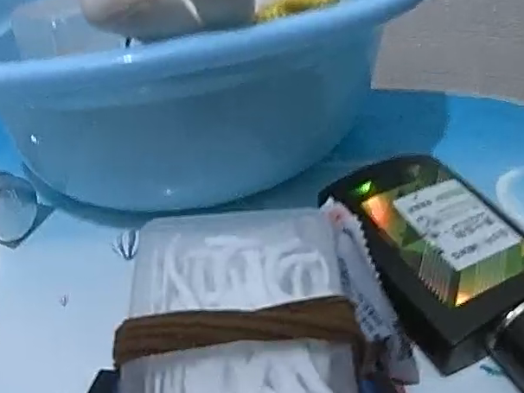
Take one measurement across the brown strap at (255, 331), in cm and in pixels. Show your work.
True size ≈ 5.4 cm
Edge pixels: (116, 331), (360, 332)
Apparent size = √((360 - 116)² + (332 - 331)²) = 244 px
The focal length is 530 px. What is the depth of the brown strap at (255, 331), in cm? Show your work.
Depth = focal length · true size / apparent size = 530 · 5.4 / 244 = 11.7 cm
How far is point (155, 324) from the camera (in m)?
0.116
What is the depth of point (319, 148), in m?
0.231
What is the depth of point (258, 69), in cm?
17.3
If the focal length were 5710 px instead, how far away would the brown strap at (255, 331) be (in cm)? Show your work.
Depth = focal length · true size / apparent size = 5710 · 5.4 / 244 = 126.4 cm
